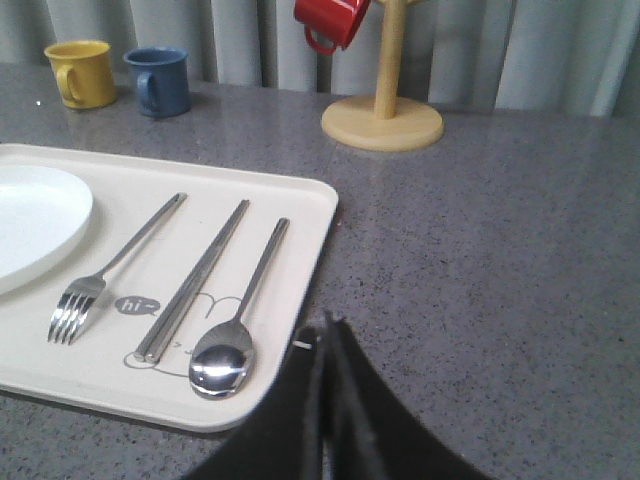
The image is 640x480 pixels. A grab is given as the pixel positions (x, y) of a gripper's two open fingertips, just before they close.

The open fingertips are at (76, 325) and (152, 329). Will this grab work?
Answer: No

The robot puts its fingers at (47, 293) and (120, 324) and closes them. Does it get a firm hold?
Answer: Yes

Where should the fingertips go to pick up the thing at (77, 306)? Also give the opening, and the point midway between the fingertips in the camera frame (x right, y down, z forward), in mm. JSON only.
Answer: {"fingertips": [[52, 303], [114, 313]], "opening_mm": 46, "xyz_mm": [-157, 54, 333]}

